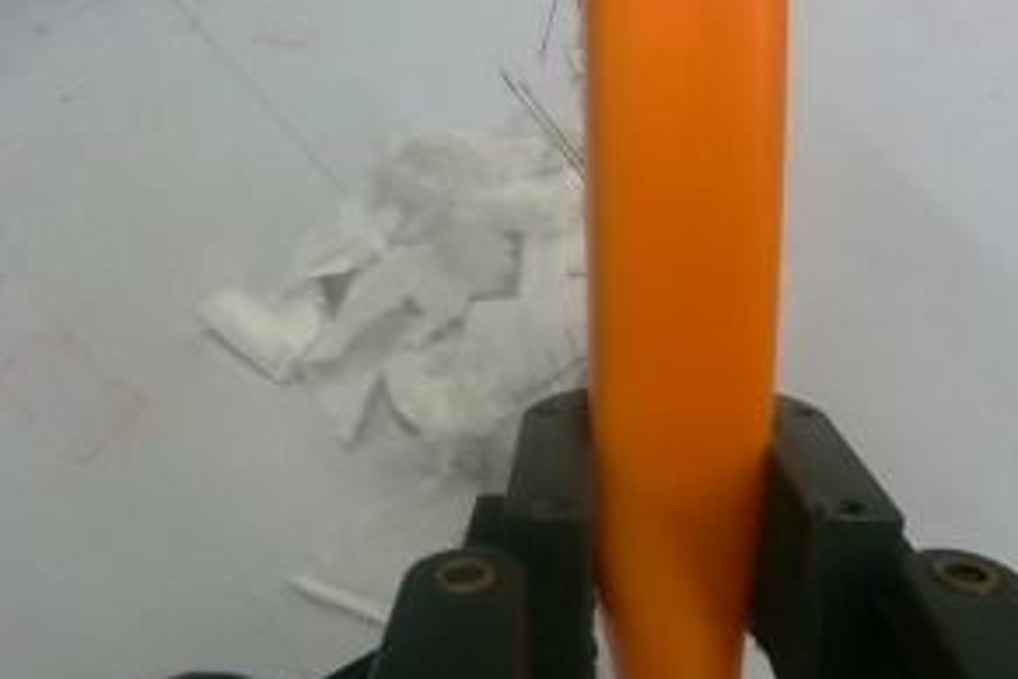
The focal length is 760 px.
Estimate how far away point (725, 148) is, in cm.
8.1
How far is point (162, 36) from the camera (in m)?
0.270
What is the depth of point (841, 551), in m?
0.075
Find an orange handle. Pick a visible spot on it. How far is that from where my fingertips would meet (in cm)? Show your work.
Where the fingertips would meet: pixel (660, 456), depth ≈ 11.2 cm
Orange handle: pixel (687, 50), depth ≈ 7.9 cm
Ahead = object depth − fingertip depth = 7.9 − 11.2 = -3.3 cm
Right of the fingertips ≈ 0.0 cm
Down from the fingertips ≈ -4.4 cm
Total distance = √(ahead² + right² + down²) = √((-3.3)² + 0.0² + (-4.4)²) = 5.5 cm
